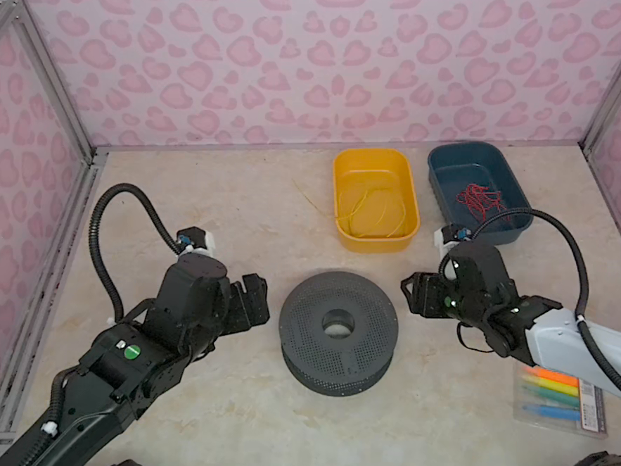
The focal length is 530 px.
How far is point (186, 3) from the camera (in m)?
1.00
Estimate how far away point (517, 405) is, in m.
0.85
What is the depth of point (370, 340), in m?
0.86
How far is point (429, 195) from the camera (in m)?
1.14
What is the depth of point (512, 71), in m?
1.12
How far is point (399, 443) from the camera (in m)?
0.82
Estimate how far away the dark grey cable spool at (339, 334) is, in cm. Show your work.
Actual span: about 20.6 cm
Endpoints: (339, 272), (339, 396)
Span in pixels = 396 - 272 = 124 px
Depth = focal length * actual span / span in pixels = 530 * 20.6 / 124 = 88.0 cm
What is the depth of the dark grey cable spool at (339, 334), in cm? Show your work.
Actual span: about 19.5 cm
Endpoints: (280, 334), (398, 334)
Span in pixels = 398 - 280 = 118 px
Depth = focal length * actual span / span in pixels = 530 * 19.5 / 118 = 87.6 cm
